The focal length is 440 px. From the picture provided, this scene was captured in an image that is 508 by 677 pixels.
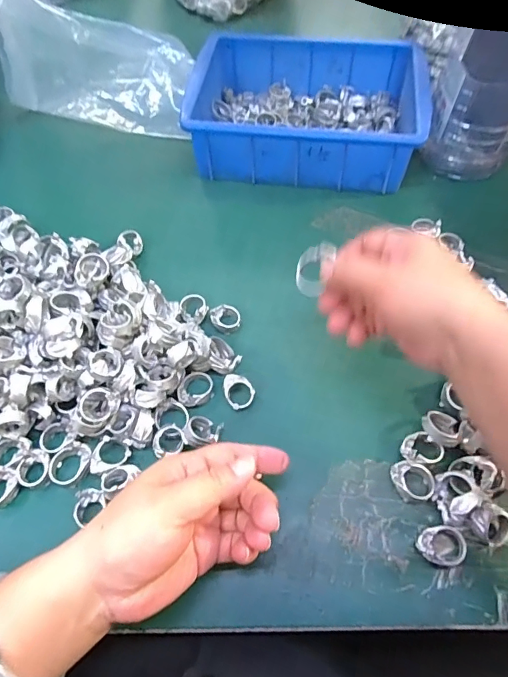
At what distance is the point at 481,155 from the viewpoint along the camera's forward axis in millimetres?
456

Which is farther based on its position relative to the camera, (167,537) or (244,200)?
(244,200)

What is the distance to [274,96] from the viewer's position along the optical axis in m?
0.527

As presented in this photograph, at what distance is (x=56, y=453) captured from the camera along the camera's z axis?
325 mm

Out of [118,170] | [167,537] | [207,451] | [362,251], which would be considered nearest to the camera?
[167,537]

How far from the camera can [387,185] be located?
1.494ft

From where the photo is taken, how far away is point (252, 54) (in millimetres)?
517

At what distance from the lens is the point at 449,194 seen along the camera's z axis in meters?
0.469

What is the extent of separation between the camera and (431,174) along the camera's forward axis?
1.567 ft

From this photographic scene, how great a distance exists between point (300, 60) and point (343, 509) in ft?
1.621

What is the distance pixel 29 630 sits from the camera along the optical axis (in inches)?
8.46

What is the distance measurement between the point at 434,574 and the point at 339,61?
0.529 metres

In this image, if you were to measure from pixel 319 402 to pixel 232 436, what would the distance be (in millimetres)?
76

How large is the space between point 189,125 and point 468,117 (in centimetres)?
29.1

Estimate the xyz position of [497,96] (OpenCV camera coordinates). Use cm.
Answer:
(24.1, -24.0, 43.3)

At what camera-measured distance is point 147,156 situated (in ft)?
1.723

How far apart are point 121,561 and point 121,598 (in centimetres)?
2.5

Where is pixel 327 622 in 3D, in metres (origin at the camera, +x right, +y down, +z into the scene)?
(0.046, 0.181, 0.278)

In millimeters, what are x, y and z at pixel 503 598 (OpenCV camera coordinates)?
(161, 168, 283)

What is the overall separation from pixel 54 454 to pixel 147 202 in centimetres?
28.7

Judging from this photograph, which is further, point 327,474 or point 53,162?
point 53,162

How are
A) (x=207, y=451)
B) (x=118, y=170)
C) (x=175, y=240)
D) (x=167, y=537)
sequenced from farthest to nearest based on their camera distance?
(x=118, y=170) > (x=175, y=240) > (x=207, y=451) > (x=167, y=537)

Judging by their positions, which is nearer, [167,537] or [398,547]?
[167,537]
